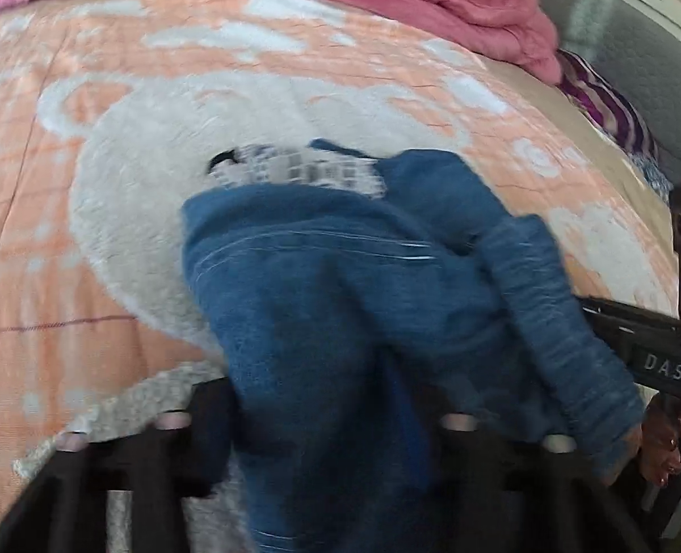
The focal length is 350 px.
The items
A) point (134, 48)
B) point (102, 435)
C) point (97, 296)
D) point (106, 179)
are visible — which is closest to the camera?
point (102, 435)

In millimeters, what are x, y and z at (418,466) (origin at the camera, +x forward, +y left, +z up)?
(70, -18, -43)

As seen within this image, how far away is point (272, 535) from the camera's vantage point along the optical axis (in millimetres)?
84

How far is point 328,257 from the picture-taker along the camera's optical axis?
11.4 cm

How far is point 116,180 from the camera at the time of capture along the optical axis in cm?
15.1

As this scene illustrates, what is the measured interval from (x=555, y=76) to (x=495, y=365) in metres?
1.215

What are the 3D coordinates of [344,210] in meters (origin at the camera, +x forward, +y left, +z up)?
(0.127, -0.001, 0.024)

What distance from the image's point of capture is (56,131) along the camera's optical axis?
15.3 centimetres

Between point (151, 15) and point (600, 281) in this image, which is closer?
point (600, 281)

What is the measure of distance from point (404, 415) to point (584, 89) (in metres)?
1.337

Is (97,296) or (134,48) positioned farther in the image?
(134,48)

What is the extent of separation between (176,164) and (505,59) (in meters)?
0.980

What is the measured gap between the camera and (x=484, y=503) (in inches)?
1.98

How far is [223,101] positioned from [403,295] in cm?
19.5

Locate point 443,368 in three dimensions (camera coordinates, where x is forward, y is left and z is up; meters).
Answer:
(0.121, -0.038, -0.033)

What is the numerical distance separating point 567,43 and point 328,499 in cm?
180.5

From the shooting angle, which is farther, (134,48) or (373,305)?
(134,48)

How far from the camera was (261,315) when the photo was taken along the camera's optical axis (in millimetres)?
103

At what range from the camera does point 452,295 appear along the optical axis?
124 millimetres

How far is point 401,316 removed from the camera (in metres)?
0.118

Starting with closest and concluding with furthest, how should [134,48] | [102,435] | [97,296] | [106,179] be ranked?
1. [102,435]
2. [97,296]
3. [106,179]
4. [134,48]

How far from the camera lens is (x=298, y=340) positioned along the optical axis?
10.3cm

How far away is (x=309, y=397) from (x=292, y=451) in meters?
0.018
